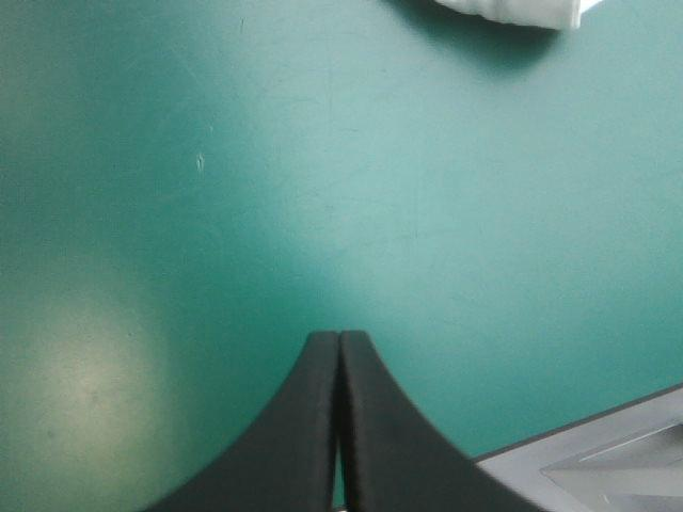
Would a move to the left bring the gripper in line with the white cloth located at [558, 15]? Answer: Nope.
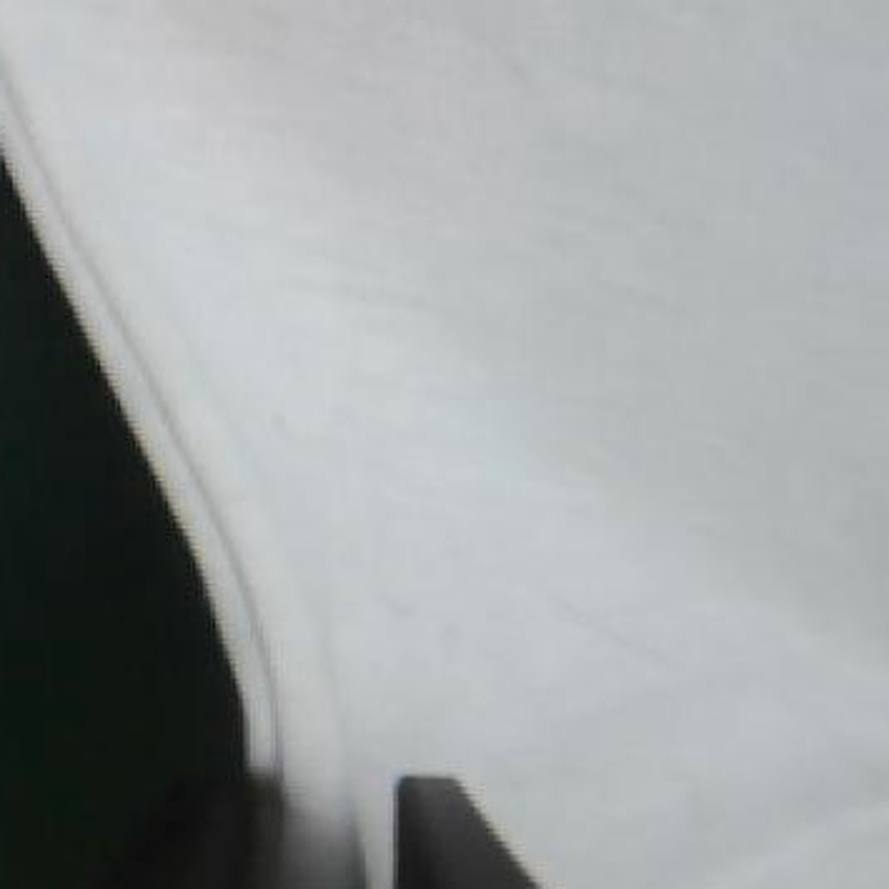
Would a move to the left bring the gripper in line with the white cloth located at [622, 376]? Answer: Nope.
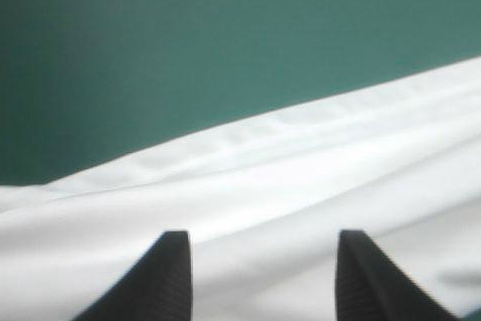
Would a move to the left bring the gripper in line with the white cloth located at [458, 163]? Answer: Nope.
